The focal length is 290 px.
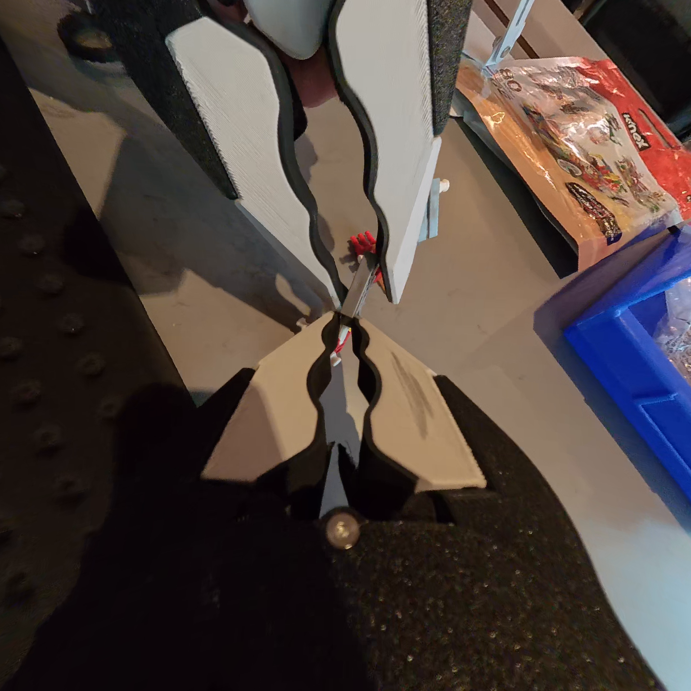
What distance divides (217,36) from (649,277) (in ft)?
0.93

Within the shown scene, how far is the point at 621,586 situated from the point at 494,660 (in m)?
0.24

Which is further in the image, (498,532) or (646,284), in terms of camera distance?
(646,284)

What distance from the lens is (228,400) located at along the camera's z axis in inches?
3.28

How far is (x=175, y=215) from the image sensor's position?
18.0 centimetres

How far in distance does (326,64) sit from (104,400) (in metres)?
0.17

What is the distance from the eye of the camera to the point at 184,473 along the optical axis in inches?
2.54

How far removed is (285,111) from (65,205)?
136 millimetres

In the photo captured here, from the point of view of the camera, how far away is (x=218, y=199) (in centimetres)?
19.1

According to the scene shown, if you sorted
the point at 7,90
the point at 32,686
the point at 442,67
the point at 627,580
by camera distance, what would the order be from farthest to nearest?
1. the point at 627,580
2. the point at 7,90
3. the point at 442,67
4. the point at 32,686

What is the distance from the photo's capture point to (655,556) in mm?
198

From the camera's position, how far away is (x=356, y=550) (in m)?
0.05

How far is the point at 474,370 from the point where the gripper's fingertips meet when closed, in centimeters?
11.0

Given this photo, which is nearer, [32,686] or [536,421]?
[32,686]

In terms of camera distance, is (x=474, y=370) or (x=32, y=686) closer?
(x=32, y=686)

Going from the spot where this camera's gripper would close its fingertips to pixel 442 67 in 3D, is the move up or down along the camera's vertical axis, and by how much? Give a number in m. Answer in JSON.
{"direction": "up", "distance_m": 0.062}

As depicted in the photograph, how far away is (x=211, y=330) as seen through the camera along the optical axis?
0.17 m

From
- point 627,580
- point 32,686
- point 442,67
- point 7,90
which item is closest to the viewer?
point 32,686

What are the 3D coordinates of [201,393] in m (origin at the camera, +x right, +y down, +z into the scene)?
(-0.077, 0.026, 0.155)

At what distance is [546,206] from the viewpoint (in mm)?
247

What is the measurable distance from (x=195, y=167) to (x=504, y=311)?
0.808 ft

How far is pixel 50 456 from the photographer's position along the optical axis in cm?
11.6

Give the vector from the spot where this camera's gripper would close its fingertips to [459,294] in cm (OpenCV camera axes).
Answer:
(8.6, -2.4, 6.9)

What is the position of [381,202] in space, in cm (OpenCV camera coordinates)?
(1.3, -5.0, 10.1)

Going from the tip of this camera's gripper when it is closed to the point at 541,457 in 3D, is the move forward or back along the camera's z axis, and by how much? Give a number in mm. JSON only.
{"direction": "forward", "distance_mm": 45}

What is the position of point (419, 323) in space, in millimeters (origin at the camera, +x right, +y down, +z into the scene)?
(52, -16, 205)

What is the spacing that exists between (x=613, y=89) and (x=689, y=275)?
0.41 metres
